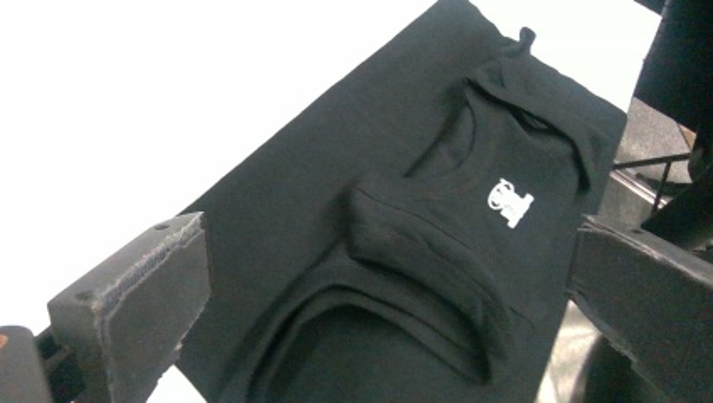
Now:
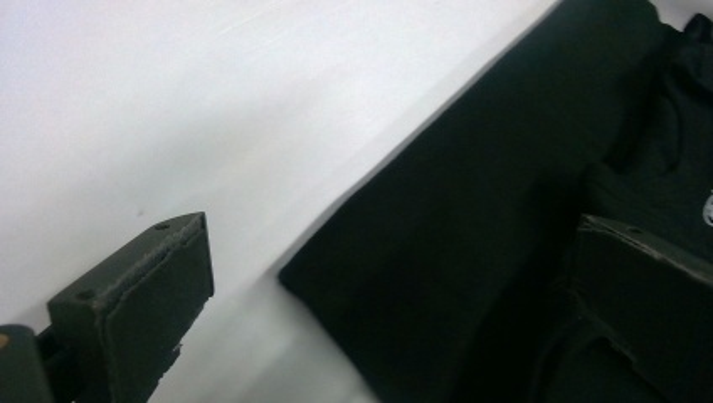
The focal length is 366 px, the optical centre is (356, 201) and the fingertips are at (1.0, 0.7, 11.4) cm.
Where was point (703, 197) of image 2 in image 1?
[490, 186]
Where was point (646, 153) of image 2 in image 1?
[435, 157]
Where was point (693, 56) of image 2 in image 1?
[488, 69]
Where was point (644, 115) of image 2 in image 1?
[451, 123]
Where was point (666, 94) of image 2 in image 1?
[468, 104]
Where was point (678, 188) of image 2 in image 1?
[458, 182]
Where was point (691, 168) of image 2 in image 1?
[479, 163]
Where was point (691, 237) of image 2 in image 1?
[470, 220]
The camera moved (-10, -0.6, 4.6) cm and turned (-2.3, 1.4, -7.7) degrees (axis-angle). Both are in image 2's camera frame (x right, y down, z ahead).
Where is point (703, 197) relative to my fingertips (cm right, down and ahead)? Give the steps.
Match in image 1: (490, 186)
Lens distortion: small
With the camera's turn undone = (490, 186) rotated by (2.3, -1.4, 7.7) degrees = (482, 189)
Disparity in x = 482 - 703 = -221 px
Pixels from centre = 482 - 356 = 126 px
Depth = (focal length * move right - pixels from centre * move ahead) / disparity = (366 * (-10) - 126 * 4.6) / (-221) = (-3660 - 579.6) / (-221) = -4239.6 / (-221) = 19.2 cm
Right of the camera ≈ 18.4 cm
Down from the camera ≈ -0.2 cm
Offset = (right, down, depth) - fingertips = (18.4, -0.2, 19.2) - (1.0, 0.7, 11.4) = (17.4, -0.9, 7.8) cm
Would the fingertips close on that exact spot? no
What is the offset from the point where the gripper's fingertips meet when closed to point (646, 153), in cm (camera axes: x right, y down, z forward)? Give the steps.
Match in image 1: (435, 157)
Lens distortion: small
With the camera's turn undone = (435, 157) rotated by (2.3, -1.4, 7.7) degrees = (432, 153)
Disparity in x = 432 - 646 = -214 px
Pixels from centre = 432 - 356 = 76 px
Depth = (focal length * move right - pixels from centre * move ahead) / disparity = (366 * (-10) - 76 * 4.6) / (-214) = (-3660 - 349.6) / (-214) = -4009.6 / (-214) = 18.7 cm
Right of the camera ≈ 15.0 cm
Down from the camera ≈ -2.5 cm
Offset = (right, down, depth) - fingertips = (15.0, -2.5, 18.7) - (1.0, 0.7, 11.4) = (14.0, -3.2, 7.3) cm
Would the fingertips close on that exact spot? no
